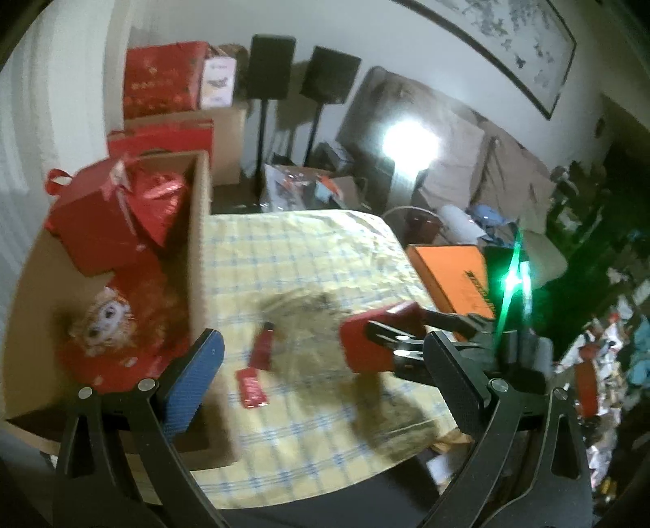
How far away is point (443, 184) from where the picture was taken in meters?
0.99

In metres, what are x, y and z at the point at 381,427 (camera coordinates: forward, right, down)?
(0.235, 0.067, 0.187)

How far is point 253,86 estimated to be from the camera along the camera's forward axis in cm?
62.7

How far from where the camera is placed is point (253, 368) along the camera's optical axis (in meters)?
0.25

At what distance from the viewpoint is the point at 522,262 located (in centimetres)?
13.0

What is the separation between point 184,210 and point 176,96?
1.506 ft

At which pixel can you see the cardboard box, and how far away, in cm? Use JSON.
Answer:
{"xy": [199, 244], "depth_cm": 20.6}

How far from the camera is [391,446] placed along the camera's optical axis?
0.22 meters

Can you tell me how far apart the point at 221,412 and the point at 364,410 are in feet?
0.59

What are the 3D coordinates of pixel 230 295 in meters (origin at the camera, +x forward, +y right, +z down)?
(0.309, -0.119, 0.043)

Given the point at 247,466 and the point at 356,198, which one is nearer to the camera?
the point at 247,466

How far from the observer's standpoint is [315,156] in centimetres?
116.5

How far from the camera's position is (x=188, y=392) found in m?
0.07

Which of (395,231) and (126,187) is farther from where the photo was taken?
(395,231)

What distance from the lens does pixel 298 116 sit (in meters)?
1.00

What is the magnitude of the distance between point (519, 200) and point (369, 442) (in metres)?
1.73

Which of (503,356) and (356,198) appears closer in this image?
(503,356)

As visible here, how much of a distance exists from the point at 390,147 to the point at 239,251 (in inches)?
22.32
